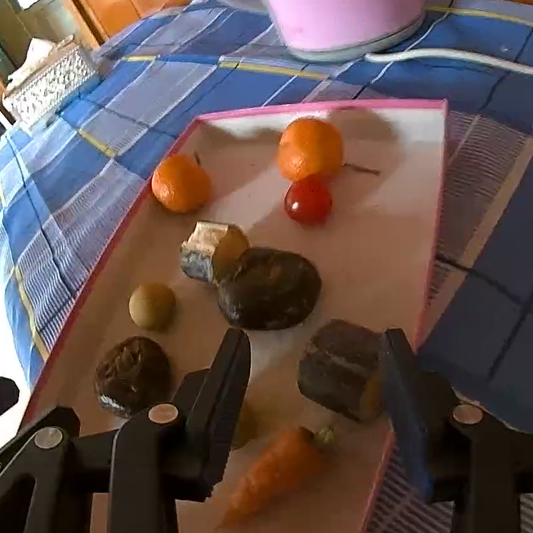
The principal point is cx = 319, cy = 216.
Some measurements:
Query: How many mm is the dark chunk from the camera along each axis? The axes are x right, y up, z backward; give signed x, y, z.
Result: (10, -45, -125)
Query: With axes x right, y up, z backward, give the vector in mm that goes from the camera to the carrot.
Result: (-13, -89, -124)
